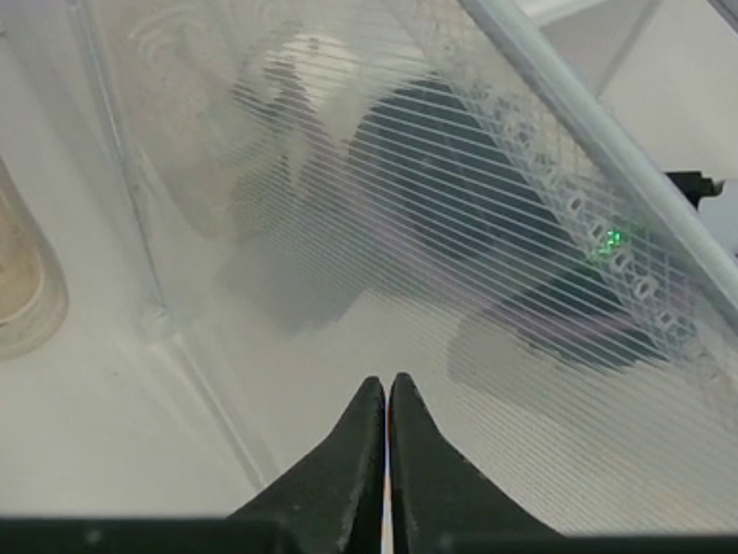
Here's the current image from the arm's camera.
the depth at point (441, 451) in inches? 4.1
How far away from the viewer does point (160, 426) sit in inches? 20.3
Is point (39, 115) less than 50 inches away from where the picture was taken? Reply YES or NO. YES
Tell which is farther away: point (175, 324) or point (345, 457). point (175, 324)
